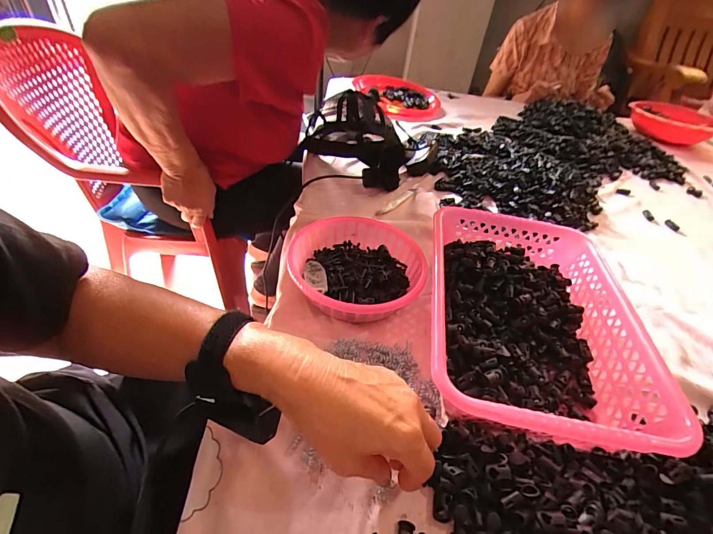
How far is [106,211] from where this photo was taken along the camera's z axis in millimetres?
770

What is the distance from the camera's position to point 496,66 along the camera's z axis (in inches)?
51.80

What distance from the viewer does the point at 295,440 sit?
315mm

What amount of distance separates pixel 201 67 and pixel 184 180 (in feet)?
0.641

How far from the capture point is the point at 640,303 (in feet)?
1.654

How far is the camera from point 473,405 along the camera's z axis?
280 millimetres

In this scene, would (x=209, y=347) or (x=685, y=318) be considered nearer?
(x=209, y=347)

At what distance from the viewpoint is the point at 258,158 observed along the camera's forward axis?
693 millimetres

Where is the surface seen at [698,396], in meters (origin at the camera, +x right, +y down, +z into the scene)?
(0.377, 0.143, 0.390)

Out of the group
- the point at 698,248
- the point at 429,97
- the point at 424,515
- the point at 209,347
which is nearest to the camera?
the point at 209,347

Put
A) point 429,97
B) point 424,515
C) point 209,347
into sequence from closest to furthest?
1. point 209,347
2. point 424,515
3. point 429,97

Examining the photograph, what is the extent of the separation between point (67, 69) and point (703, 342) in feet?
3.543

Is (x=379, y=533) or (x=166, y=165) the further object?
(x=166, y=165)

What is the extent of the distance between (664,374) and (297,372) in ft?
1.105

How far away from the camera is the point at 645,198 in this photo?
75.4cm

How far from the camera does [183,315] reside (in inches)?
10.69

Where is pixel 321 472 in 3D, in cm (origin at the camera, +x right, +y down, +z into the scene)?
(-3.0, 17.5, 30.1)

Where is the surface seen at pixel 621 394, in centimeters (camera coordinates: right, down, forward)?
(26.6, 12.8, 35.3)

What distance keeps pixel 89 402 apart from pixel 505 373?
0.418 meters

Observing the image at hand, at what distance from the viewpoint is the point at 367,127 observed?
778 mm

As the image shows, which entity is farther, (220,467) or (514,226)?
(514,226)

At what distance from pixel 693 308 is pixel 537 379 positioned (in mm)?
333

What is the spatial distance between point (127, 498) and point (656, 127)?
1428 millimetres
